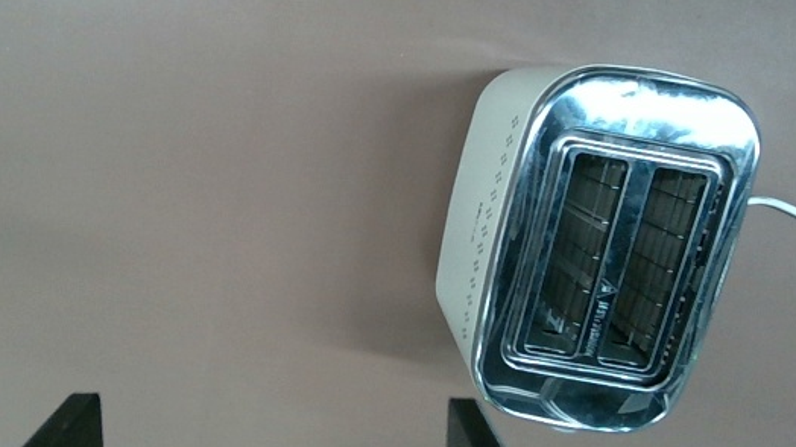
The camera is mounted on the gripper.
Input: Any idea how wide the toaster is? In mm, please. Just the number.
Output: 209
